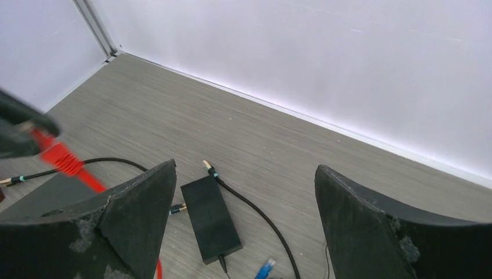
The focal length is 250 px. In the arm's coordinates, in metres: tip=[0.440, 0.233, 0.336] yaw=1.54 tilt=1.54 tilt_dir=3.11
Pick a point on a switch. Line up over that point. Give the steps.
Switch: pixel (210, 218)
Where the gripper would land: (253, 272)
Gap right in the image ≈ -0.071 m
Gap up in the image ≈ 0.078 m
Image right, in the arm's axes = (cos(yaw), sin(yaw)) = (cos(1.54), sin(1.54)) = (0.031, 1.000)
Image up, in the arm's axes = (-sin(yaw), cos(yaw)) = (-1.000, 0.031)
Move = gap right · image right + gap up · image up = -0.071 · (0.031, 1.000) + 0.078 · (-1.000, 0.031) = (-0.080, -0.069) m
Goal = tip + move = (0.440, 0.233) + (-0.080, -0.069) = (0.360, 0.164) m
Distance to move = √((-0.080)² + (-0.069)²) = 0.106 m
Lined up before moving (within 0.02 m)? 0.106 ≥ 0.02, so no
